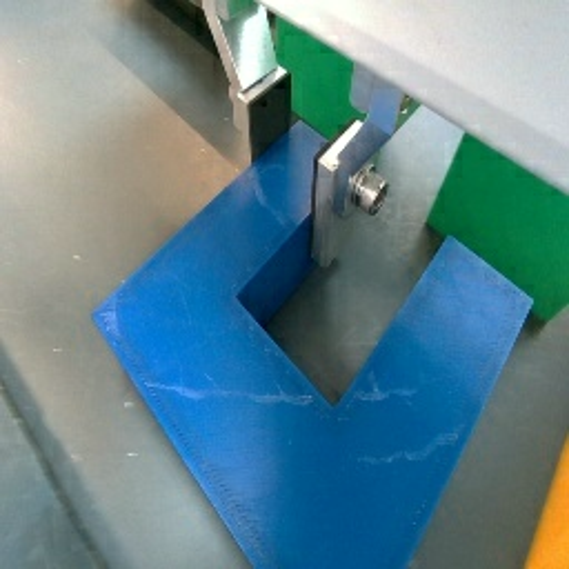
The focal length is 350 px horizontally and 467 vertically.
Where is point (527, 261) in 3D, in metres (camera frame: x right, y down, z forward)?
(0.101, -0.007, 0.139)

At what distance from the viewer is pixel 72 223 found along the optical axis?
16.2cm

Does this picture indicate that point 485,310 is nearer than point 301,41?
Yes

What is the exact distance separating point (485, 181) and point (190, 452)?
131 millimetres

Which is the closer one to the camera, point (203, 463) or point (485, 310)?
point (203, 463)

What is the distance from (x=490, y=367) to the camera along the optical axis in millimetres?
102

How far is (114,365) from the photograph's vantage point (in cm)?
13.5

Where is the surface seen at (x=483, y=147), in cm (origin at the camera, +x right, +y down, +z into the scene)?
(7.8, -3.9, 13.1)

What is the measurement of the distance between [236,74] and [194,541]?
121mm

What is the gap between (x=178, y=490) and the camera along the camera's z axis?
0.384ft

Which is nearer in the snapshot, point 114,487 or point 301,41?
point 114,487

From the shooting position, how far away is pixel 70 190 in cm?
17.0

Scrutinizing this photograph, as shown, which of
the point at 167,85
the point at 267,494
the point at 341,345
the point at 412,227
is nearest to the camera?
the point at 267,494

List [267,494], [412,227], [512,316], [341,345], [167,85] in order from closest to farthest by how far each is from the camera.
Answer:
[267,494]
[512,316]
[341,345]
[412,227]
[167,85]

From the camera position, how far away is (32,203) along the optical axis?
0.166 metres

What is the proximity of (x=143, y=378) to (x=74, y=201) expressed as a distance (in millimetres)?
104

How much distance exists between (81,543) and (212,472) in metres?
0.050

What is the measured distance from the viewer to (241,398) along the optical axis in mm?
97

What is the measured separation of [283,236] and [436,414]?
0.209 feet

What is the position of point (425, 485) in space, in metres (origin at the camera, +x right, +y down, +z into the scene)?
(0.037, 0.038, 0.087)

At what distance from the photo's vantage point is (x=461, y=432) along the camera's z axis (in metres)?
0.093

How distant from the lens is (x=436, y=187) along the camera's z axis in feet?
0.579

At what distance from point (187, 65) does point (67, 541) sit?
195 mm
